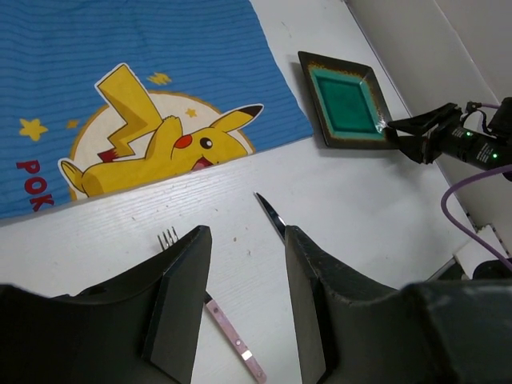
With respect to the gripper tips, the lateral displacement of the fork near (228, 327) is 29 millimetres left.
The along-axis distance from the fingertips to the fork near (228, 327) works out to 30 millimetres.
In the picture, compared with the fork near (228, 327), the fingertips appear higher.
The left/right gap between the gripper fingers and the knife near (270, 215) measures 25 millimetres right.
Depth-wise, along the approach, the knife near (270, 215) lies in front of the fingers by 184 millimetres.
